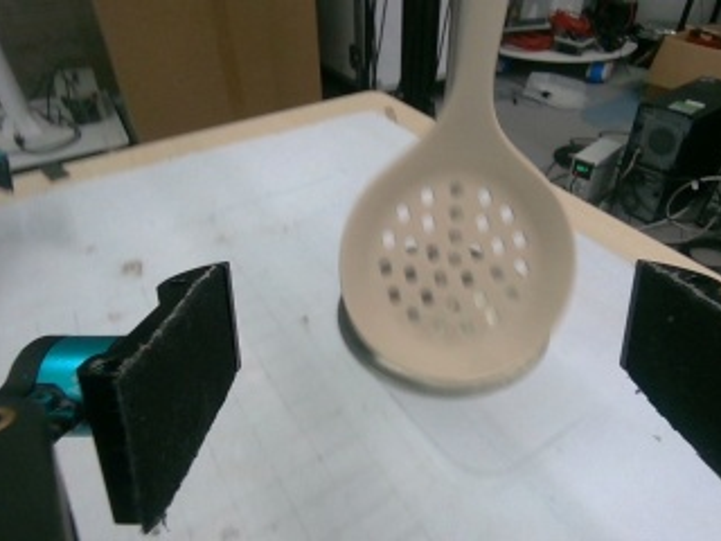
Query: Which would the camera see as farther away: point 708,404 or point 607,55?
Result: point 607,55
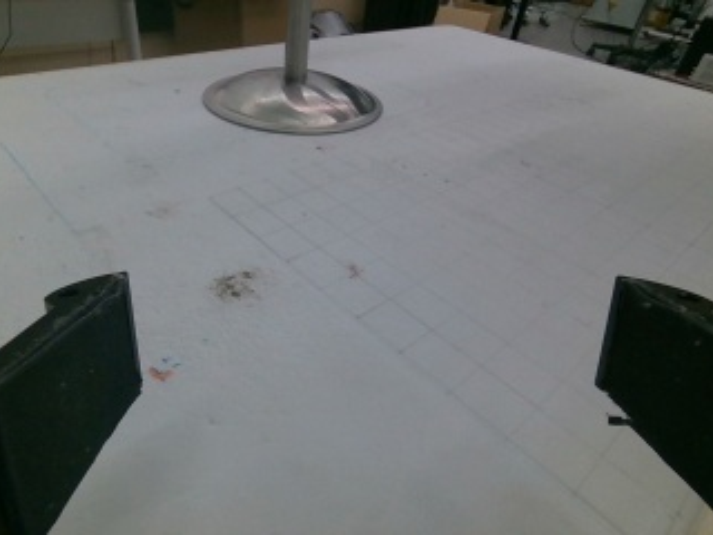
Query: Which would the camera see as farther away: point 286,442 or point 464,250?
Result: point 464,250
